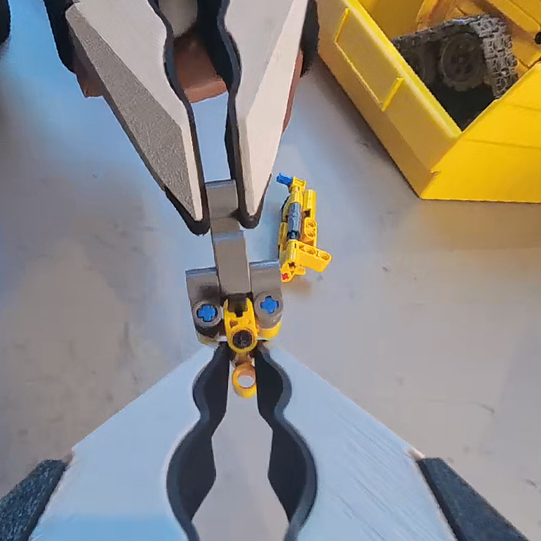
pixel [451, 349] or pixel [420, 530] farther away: pixel [451, 349]
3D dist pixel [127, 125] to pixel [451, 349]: 0.221 m
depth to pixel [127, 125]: 0.162 m
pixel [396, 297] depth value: 0.325 m
